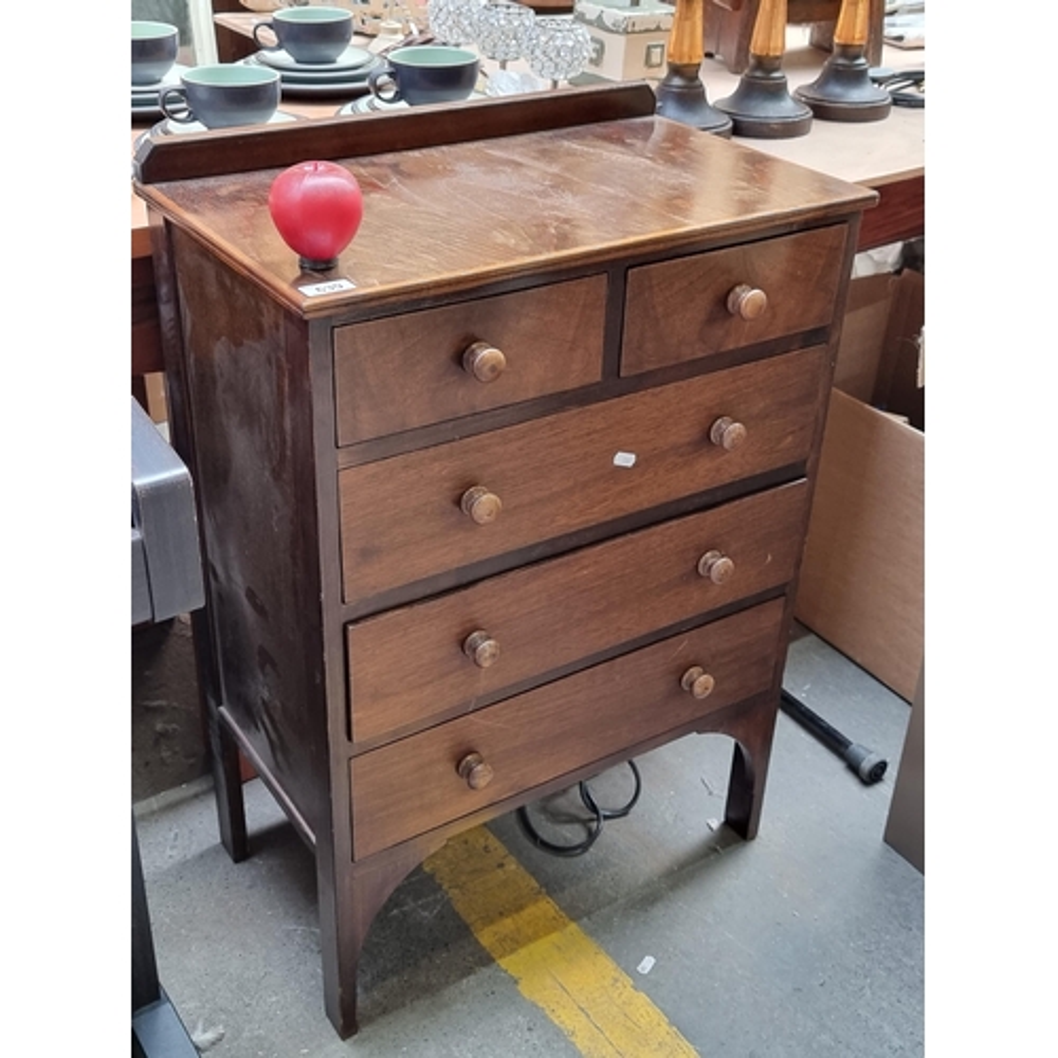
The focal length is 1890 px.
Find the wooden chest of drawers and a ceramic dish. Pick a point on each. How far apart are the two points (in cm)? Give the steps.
Wooden chest of drawers: at (494, 458), depth ≈ 165.6 cm
Ceramic dish: at (379, 104), depth ≈ 196.3 cm
Gap in the image plane ≈ 39.8 cm
Depth gap = 196.3 − 165.6 = 30.7 cm
Distance = √(gap in the image plane² + depth gap²) = √(39.8² + 30.7²) = 50.3 cm
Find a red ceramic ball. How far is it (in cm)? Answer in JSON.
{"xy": [316, 210], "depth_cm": 149.5}
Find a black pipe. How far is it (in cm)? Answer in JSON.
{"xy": [836, 741], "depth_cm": 229.5}
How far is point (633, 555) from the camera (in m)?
1.800
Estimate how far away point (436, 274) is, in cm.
154.4
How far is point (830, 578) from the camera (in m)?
2.458
